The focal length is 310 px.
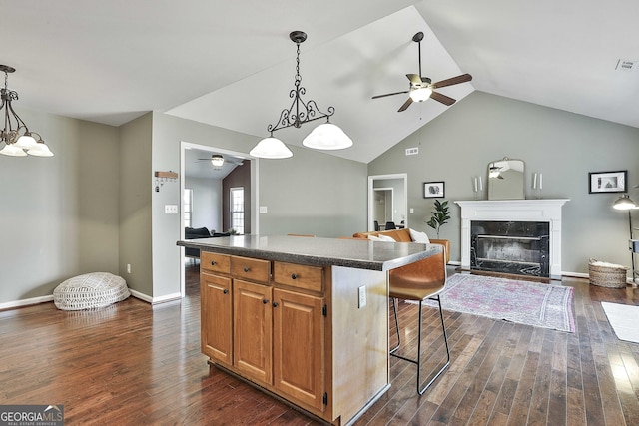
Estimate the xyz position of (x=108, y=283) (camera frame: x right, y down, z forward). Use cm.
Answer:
(-268, 90, 390)

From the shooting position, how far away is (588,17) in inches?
101

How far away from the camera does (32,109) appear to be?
3758mm

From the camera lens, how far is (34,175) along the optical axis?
3.84 meters

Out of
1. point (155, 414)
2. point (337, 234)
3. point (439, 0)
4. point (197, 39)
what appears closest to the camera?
point (155, 414)

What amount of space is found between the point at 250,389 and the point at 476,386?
148cm

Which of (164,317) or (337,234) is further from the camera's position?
(337,234)

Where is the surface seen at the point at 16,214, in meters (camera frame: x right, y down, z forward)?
(-3.66, 0.02, 3.71)

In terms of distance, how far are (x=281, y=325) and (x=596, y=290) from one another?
504 cm

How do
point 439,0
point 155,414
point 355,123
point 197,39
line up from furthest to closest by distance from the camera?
point 355,123 > point 439,0 > point 197,39 > point 155,414

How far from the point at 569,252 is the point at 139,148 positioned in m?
7.11

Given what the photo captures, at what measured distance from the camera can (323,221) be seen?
650 cm

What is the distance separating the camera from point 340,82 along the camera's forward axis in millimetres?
4438

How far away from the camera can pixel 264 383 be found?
186 cm

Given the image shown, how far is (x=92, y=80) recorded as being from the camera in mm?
2959

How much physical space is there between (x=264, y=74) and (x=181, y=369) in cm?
330

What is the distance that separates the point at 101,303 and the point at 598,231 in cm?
754

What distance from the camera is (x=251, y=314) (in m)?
1.89

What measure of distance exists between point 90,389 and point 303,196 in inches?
174

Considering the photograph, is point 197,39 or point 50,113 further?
point 50,113

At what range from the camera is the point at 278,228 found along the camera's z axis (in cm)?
547

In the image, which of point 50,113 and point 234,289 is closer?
point 234,289

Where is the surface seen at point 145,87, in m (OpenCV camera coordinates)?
(-1.80, -1.30, 3.16)
